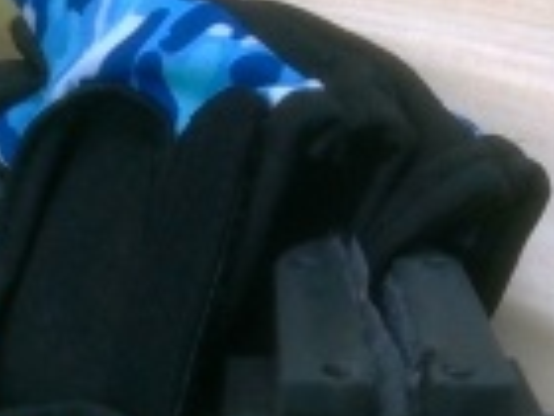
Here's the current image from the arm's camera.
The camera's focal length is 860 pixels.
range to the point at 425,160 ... 10 centimeters
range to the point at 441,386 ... 7 centimeters
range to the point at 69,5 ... 14 centimeters
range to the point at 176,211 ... 10 centimeters
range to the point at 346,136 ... 10 centimeters
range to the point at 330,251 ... 10 centimeters
